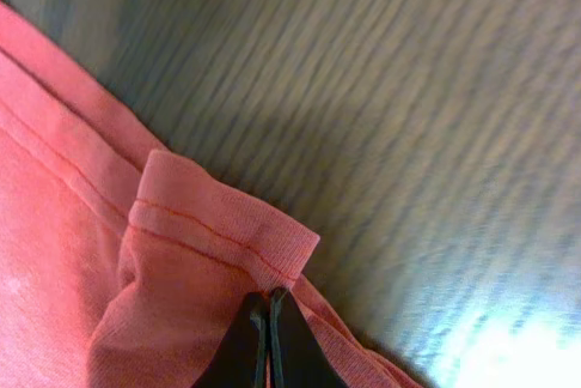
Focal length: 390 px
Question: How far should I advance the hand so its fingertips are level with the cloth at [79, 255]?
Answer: About 2.1 centimetres

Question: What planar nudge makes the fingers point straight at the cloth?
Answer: Left 5.4 centimetres and up 0.4 centimetres

